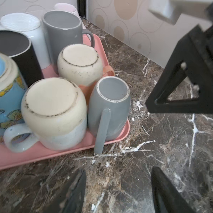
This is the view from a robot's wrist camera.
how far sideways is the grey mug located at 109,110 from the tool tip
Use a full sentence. Laterally, the grey mug located at 109,110 lies away from the gripper tips by 1.2 cm to the left.
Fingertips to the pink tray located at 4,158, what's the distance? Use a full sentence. From the fingertips, the distance to the pink tray located at 4,158 comes to 21.0 cm.
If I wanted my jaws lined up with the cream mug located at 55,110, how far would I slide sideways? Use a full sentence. The side offset from the fingertips to the cream mug located at 55,110 works out to 8.1 cm to the left.
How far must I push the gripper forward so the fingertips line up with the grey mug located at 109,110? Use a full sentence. In the gripper's forward direction, the gap from the tips to the grey mug located at 109,110 measures 9.1 cm.
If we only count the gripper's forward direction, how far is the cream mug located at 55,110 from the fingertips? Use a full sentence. To be level with the cream mug located at 55,110, the gripper must still advance 7.5 cm.
